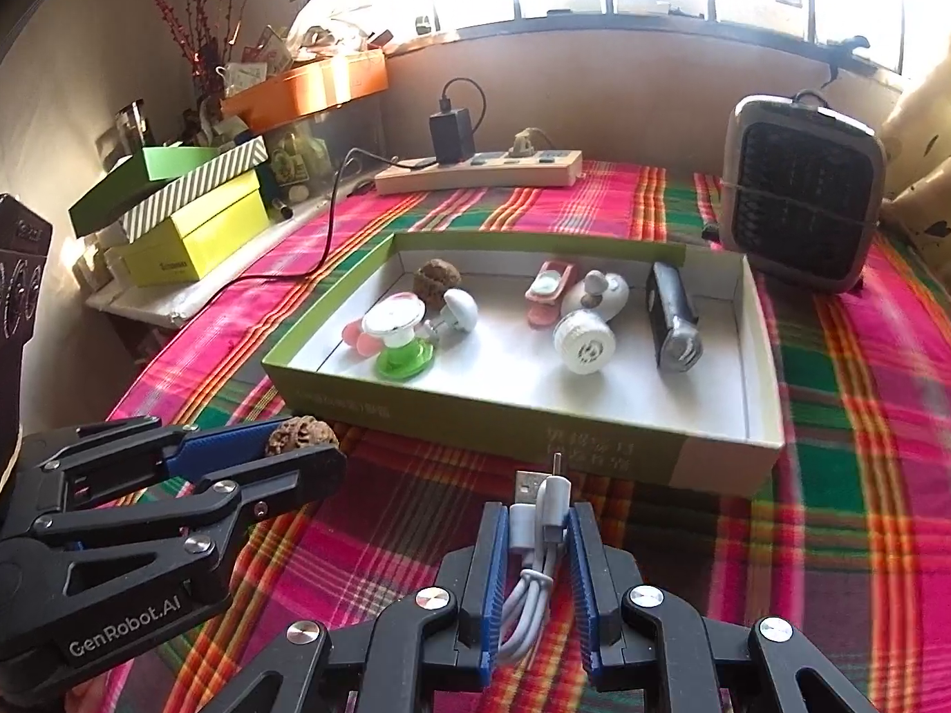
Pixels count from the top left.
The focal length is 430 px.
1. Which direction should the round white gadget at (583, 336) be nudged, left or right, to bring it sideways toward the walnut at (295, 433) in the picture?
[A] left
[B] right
[A]
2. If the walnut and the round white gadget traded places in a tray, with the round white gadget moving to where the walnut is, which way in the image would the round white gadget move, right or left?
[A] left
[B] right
[A]
